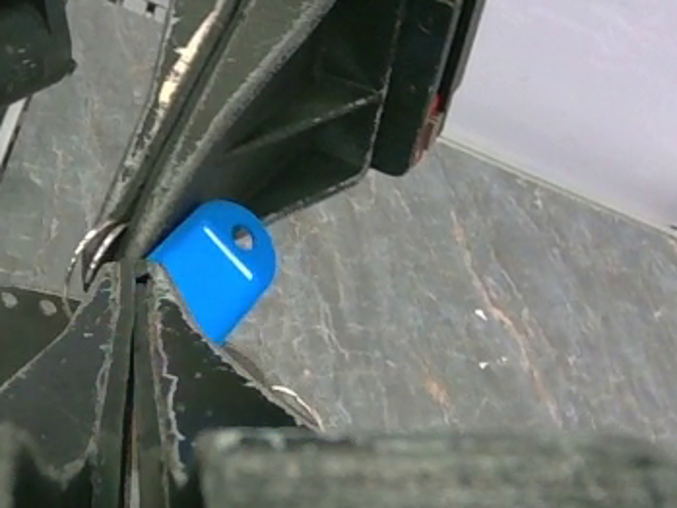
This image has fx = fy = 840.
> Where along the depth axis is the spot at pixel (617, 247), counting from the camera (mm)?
I'd say 855 millimeters.
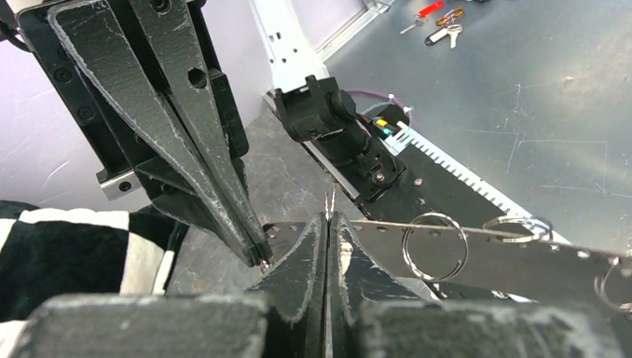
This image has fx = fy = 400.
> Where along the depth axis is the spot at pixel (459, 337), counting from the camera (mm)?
I'd say 32 millimeters.
